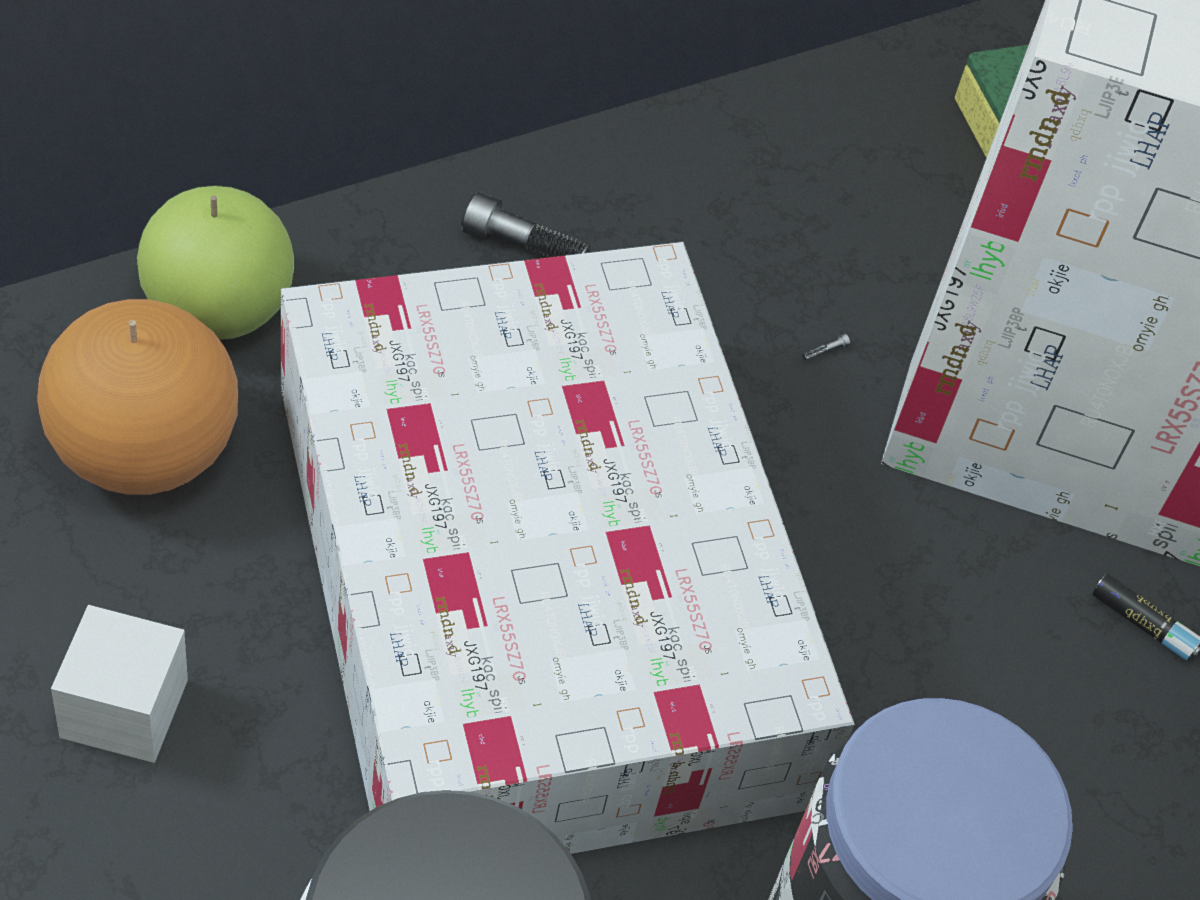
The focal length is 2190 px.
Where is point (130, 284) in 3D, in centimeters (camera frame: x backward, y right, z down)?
(-89.4, -19.2, -6.8)

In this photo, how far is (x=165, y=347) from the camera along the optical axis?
79.4 centimetres

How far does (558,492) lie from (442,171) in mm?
225

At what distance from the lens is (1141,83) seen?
0.700 m

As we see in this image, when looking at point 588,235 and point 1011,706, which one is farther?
point 588,235

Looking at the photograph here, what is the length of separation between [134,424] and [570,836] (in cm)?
21.4

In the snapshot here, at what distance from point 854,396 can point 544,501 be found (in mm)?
183

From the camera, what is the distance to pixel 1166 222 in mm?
740

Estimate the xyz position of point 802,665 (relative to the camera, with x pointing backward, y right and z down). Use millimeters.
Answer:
(-749, 69, 74)

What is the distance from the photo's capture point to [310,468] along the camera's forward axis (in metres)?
0.805

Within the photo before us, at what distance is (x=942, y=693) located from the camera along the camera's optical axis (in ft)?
2.705

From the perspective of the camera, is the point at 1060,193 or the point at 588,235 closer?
the point at 1060,193

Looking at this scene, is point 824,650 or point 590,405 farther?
point 590,405

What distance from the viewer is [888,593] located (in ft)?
2.783

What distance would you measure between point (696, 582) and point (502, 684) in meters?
0.081

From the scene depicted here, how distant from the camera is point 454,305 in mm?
825

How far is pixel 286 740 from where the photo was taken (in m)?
0.781
